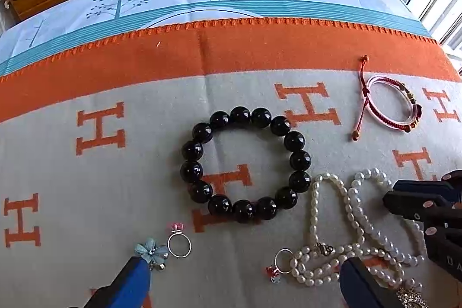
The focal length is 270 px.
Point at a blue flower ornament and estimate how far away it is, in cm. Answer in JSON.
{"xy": [153, 252], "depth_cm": 16.2}
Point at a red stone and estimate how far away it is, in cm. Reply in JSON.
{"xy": [271, 272], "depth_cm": 16.8}
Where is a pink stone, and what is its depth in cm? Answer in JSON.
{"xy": [179, 242], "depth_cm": 17.2}
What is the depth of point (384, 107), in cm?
21.7
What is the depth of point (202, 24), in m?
0.23
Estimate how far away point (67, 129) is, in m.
0.19
